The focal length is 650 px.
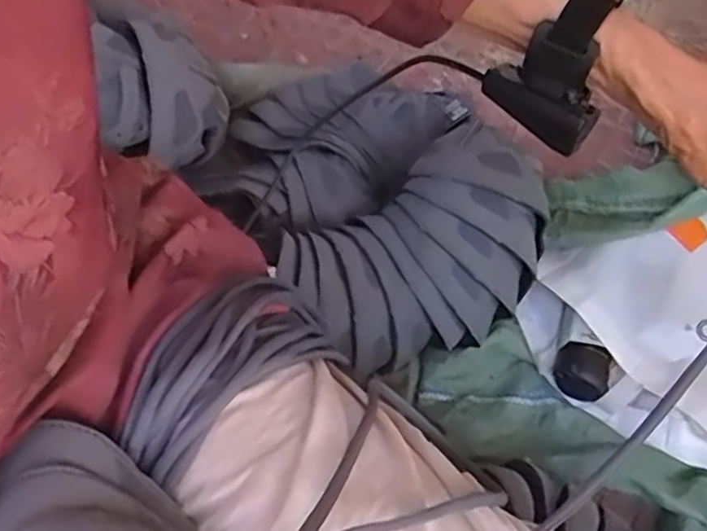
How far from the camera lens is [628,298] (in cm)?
74.8

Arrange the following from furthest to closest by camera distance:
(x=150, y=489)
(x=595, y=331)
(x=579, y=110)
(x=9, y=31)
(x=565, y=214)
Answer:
1. (x=565, y=214)
2. (x=595, y=331)
3. (x=579, y=110)
4. (x=150, y=489)
5. (x=9, y=31)

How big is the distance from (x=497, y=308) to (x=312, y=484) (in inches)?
17.50

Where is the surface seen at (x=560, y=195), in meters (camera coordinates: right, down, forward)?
(0.256, -0.086, 0.796)

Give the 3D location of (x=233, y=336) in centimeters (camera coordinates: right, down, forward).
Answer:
(-5.7, 3.4, 31.6)

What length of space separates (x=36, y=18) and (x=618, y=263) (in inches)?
27.19

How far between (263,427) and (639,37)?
0.272 metres

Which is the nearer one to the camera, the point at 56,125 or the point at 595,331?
the point at 56,125

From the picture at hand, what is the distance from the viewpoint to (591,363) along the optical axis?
728mm

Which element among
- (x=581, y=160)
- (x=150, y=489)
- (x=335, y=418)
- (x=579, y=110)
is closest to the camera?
(x=150, y=489)

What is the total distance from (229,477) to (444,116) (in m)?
0.539

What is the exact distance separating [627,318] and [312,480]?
22.20 inches

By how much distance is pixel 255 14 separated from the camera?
3.432 feet

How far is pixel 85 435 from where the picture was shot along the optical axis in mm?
273

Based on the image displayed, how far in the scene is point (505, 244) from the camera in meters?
0.666

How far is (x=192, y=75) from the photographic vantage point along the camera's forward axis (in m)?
0.609

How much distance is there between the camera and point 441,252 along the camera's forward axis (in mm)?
671

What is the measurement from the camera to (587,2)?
33.5 cm

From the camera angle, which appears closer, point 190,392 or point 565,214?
point 190,392

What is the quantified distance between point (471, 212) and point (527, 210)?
0.058 metres

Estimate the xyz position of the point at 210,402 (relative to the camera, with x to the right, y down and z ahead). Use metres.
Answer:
(-0.066, 0.063, 0.305)

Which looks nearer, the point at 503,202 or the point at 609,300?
the point at 503,202

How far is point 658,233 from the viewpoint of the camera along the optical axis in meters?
0.754
